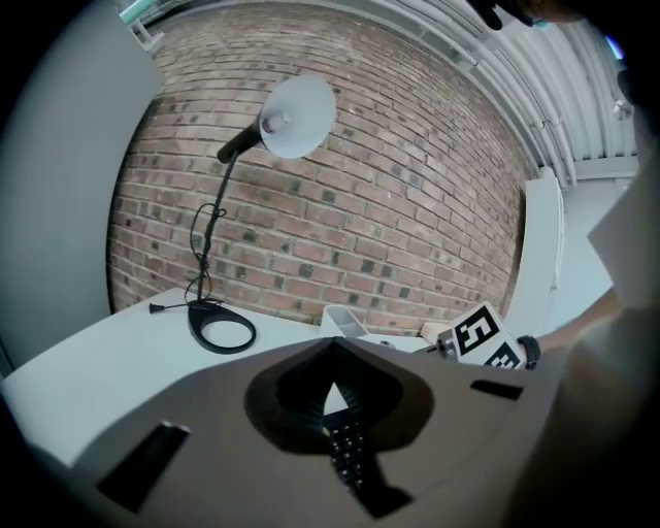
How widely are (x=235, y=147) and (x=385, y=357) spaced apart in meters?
0.44

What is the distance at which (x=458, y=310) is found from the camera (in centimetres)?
62.4

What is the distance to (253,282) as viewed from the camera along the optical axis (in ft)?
1.45

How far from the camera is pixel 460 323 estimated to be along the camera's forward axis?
160mm

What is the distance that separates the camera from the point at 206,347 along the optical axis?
0.23 meters

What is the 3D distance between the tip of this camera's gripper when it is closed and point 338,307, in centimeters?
36.6

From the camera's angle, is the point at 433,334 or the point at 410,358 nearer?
the point at 410,358

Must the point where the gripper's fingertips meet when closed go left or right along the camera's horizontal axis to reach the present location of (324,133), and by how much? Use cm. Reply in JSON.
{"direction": "left", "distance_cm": 2.1}

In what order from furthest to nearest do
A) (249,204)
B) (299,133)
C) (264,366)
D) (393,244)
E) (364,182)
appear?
(393,244) > (364,182) > (249,204) > (299,133) > (264,366)

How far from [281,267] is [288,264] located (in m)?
0.02

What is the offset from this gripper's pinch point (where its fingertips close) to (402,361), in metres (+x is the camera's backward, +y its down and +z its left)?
(0.045, -0.004, -0.028)

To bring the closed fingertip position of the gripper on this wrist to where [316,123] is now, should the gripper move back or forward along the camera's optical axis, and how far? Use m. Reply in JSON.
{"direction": "forward", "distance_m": 0.134}

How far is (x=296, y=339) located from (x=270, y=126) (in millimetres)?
487

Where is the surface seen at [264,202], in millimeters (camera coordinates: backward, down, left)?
(-418, -171, 193)

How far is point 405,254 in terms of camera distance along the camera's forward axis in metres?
0.52

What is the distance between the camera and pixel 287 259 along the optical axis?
1.489 feet

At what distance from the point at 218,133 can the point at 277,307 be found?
23.87 inches

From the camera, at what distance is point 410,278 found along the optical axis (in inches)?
21.34

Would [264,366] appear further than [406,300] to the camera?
No

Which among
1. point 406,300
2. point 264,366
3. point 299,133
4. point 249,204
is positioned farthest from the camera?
point 406,300

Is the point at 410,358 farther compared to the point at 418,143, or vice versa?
the point at 418,143

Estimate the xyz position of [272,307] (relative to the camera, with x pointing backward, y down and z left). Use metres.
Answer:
(-0.465, 0.149, 0.184)

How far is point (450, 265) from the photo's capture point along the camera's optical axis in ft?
1.88

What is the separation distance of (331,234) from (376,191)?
0.690 feet

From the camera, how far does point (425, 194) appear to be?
50.6 centimetres

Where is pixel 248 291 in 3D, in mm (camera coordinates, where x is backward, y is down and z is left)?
(-444, 94, 256)

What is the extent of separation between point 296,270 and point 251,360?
15.87 inches
